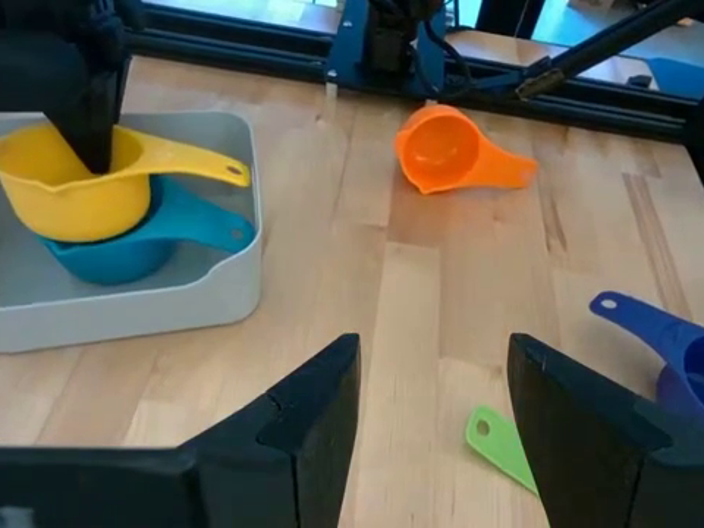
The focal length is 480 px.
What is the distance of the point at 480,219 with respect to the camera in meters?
0.420

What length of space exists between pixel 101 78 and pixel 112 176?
0.055m

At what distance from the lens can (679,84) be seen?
55.8cm

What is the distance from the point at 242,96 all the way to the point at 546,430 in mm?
489

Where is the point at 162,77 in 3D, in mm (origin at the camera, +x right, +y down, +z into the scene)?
(-196, -194, 509)

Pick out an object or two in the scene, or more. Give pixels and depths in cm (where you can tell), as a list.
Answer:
- yellow cup (69, 185): 27.6 cm
- orange cup (451, 147): 42.4 cm
- clear-grey basket (107, 307)
- teal cup (135, 251): 32.9 cm

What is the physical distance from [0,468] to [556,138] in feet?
1.807

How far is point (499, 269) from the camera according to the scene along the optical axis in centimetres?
38.7

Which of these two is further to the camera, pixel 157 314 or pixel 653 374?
pixel 653 374

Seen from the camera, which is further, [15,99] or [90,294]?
[90,294]

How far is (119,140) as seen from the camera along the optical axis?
0.317 m

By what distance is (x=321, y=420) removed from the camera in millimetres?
68

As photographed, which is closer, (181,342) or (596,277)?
(181,342)

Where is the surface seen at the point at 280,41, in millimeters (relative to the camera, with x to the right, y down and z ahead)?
(-79, -250, 542)

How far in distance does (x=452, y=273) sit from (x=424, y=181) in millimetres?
97

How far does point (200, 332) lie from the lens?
336mm

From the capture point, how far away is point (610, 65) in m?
0.591

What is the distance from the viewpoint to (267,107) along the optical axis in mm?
493
